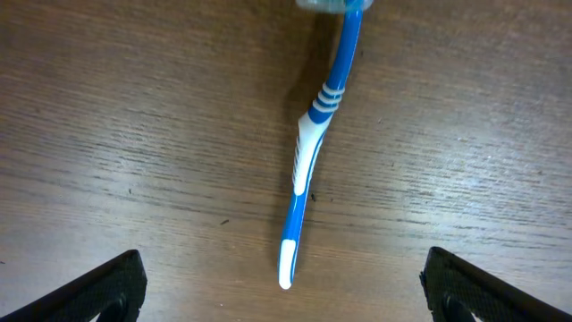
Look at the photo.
> Given the gripper's current pointing direction, how far ahead of the fingertips is the toothbrush @ (315,120)? (in meters) Reply in plain English.
The axial distance from the jaws to the toothbrush @ (315,120) is 0.033 meters.
> The toothbrush @ (315,120) is the target. How far do I shift sideways and vertically to align? (in meters) Reply in plain English.
To line the gripper up with the toothbrush @ (315,120), it should move 0.011 meters right and 0.038 meters up.
